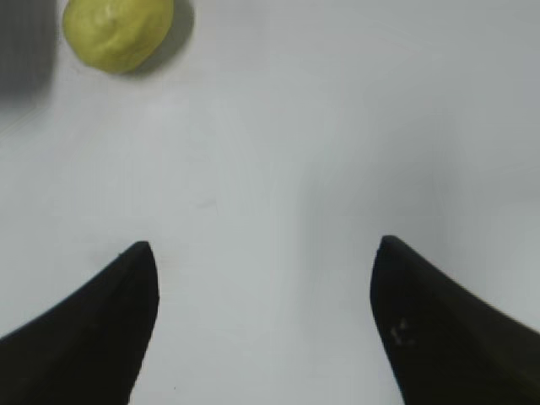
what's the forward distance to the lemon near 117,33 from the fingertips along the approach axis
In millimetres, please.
189 mm

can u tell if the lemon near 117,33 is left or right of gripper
left

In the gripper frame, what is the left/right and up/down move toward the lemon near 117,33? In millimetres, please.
left: 93 mm; up: 52 mm

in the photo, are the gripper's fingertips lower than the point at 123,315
no

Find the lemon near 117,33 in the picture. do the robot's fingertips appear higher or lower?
lower

